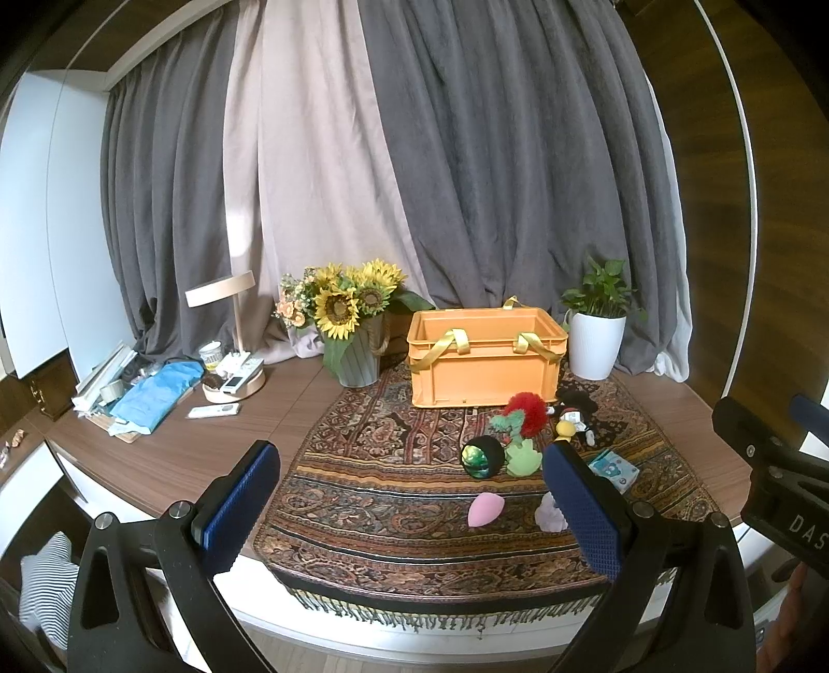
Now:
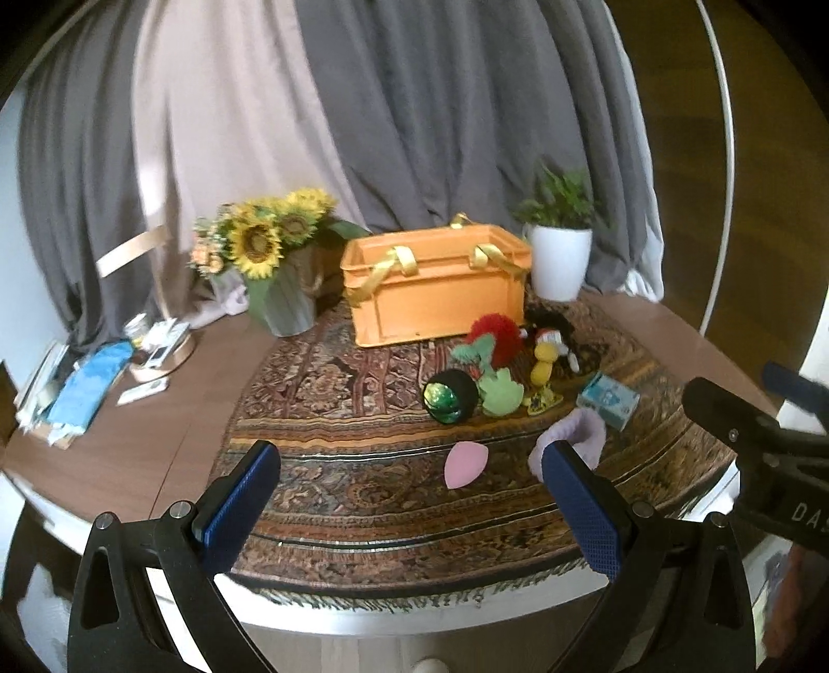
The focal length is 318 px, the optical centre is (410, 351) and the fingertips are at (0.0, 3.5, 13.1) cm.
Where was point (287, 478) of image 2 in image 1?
[344, 503]
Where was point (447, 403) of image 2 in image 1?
[479, 462]
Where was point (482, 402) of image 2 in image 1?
[507, 464]
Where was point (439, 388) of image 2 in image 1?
[474, 449]
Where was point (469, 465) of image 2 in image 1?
[488, 511]
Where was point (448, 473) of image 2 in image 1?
[471, 515]
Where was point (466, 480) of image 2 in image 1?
[483, 522]
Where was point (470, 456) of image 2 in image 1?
[490, 504]
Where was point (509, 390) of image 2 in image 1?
[530, 457]
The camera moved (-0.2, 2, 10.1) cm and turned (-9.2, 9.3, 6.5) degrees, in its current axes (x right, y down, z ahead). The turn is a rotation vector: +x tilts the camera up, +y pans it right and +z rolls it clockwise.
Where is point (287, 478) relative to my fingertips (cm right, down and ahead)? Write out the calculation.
In image 1: (344, 503)
Lens distortion: too large to triangulate
Depth ≈ 31.5 cm
Right of the camera ≈ -13.7 cm
Down from the camera ≈ 14.2 cm
From the fingertips = (right, down, depth) - fingertips = (-13.7, 14.2, 31.5) - (0.0, 3.5, 13.1) = (-13.7, 10.7, 18.4) cm
Is that point where the fingertips would close? no
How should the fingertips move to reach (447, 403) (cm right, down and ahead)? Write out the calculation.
In image 1: (479, 462)
Lens distortion: too large to triangulate
Depth ≈ 33.7 cm
Right of the camera = (x - centre x) · depth / focal length = (447 - 410) · 33.7 / 318 = 3.9 cm
Down from the camera = (y - centre y) · depth / focal length = (403 - 351) · 33.7 / 318 = 5.5 cm
From the fingertips = (right, down, depth) - fingertips = (3.9, 5.5, 33.7) - (0.0, 3.5, 13.1) = (3.9, 2.0, 20.6) cm
Is that point where the fingertips would close? no
